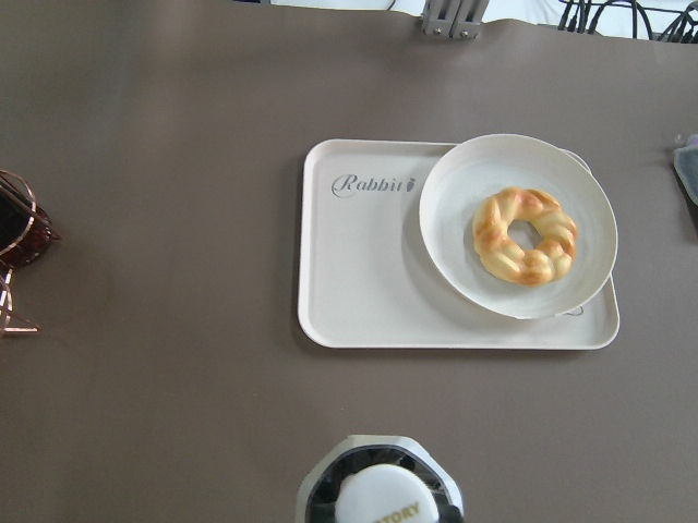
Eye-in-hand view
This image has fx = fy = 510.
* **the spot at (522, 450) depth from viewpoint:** 17.7 inches
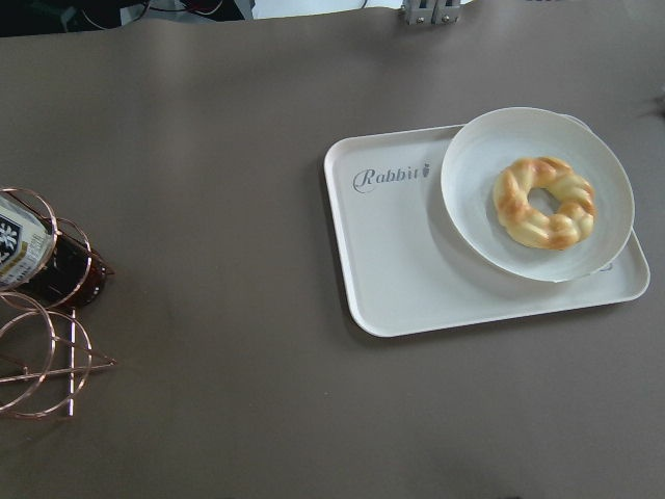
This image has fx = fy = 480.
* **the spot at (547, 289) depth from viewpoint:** 19.1 inches
